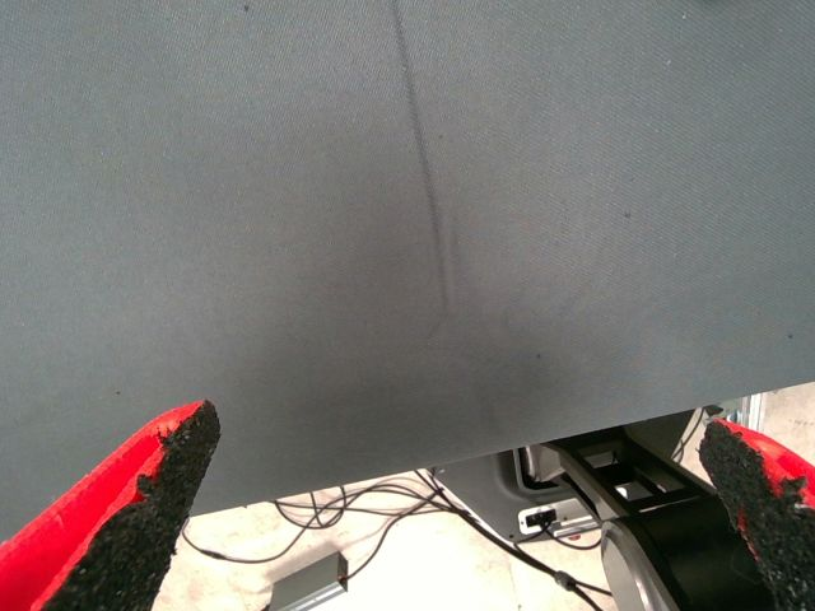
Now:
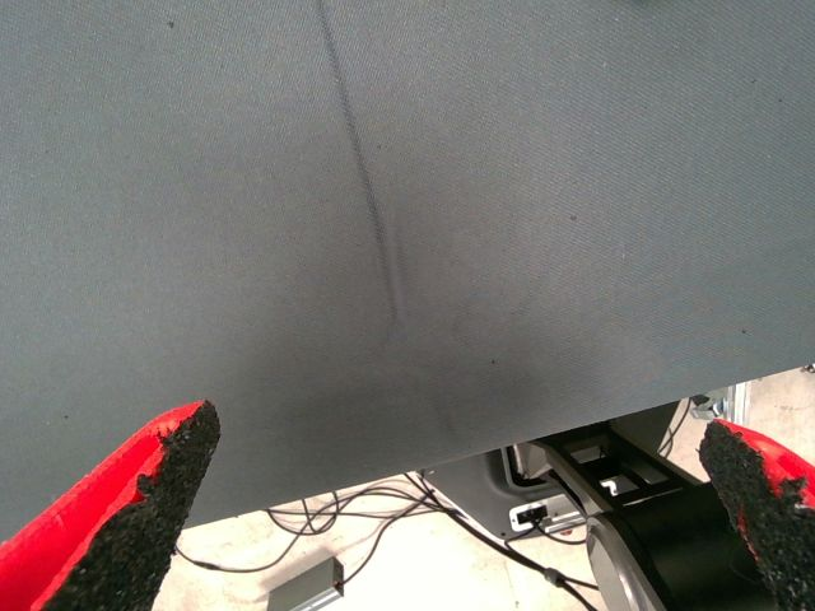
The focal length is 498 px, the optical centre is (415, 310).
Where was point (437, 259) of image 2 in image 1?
[490, 250]
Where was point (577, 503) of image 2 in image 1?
[590, 507]
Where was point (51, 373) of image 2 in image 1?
[106, 349]
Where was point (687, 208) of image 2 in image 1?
[740, 209]
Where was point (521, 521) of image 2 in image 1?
[530, 524]
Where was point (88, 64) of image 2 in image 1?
[163, 44]
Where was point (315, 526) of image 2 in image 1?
[322, 520]
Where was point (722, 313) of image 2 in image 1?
[769, 317]
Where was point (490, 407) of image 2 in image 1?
[533, 402]
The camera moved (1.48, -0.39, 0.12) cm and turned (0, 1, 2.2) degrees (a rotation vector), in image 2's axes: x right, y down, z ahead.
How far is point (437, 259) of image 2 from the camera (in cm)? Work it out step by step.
Same point in image 1: (490, 250)
Lens distortion: small
With the camera's turn undone = (490, 250) rotated by (0, -1, -2.2) degrees = (479, 247)
Disparity in x = 479 − 437 = 42 px
Pixels from centre = 479 − 415 = 64 px
Depth = (focal length × move right − pixels from centre × move ahead) ÷ disparity = (498 × 1.48 − 64 × 0.12) ÷ 42 = (737.04 − 7.68) ÷ 42 = 729.36 ÷ 42 = 17.4 cm
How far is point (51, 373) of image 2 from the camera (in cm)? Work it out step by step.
Same point in image 1: (106, 349)
Lens distortion: small
With the camera's turn undone = (106, 349) rotated by (0, -1, -2.2) degrees = (96, 362)
Disparity in x = 96 − 51 = 45 px
Pixels from centre = 96 − 415 = -319 px
Depth = (focal length × move right − pixels from centre × move ahead) ÷ disparity = (498 × 1.48 − (-319) × 0.12) ÷ 45 = (737.04 − (-38.28)) ÷ 45 = 775.32 ÷ 45 = 17.2 cm
